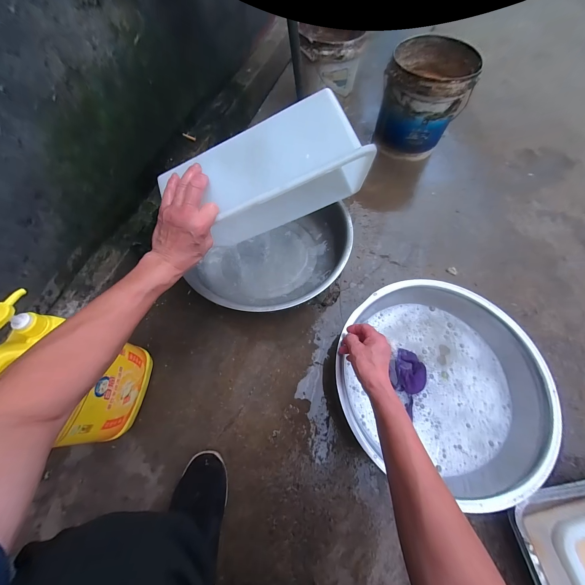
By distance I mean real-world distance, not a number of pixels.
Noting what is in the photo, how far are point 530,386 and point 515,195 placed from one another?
650 mm

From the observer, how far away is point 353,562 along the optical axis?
455 millimetres

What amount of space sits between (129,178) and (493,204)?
3.466ft

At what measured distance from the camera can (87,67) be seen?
0.468m

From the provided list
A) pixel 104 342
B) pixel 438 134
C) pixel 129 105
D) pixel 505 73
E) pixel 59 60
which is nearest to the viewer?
pixel 104 342

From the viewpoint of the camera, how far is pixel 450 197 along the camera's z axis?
81.6 cm

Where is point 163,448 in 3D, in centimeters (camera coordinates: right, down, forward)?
(-26.8, 32.5, 52.6)

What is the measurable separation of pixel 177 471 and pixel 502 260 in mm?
945

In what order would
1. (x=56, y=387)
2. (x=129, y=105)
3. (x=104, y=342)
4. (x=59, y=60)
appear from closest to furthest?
(x=56, y=387)
(x=104, y=342)
(x=59, y=60)
(x=129, y=105)

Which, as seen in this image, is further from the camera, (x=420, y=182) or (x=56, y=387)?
(x=420, y=182)

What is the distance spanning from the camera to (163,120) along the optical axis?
664 mm

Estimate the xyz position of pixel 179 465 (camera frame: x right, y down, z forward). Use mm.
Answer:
(-229, 350, 510)

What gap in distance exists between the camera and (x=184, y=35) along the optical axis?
630 millimetres

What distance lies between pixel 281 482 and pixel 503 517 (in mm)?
421

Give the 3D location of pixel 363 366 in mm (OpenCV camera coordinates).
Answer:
(112, 118, 401)

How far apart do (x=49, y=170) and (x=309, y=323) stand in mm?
607

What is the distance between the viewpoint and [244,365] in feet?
1.960

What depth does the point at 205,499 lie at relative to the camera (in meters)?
0.451

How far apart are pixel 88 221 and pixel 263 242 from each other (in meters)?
0.406

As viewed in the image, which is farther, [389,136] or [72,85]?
[389,136]

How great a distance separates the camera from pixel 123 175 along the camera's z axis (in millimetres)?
608

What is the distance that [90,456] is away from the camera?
52.2 centimetres

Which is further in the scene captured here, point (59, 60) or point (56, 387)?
point (59, 60)
